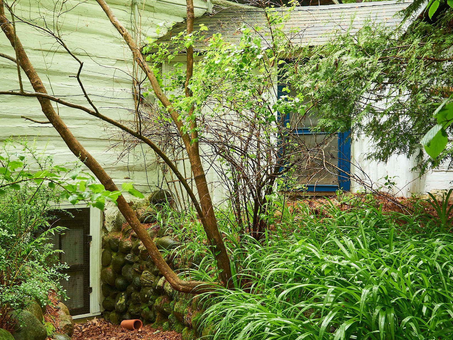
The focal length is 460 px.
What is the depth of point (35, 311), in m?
3.820
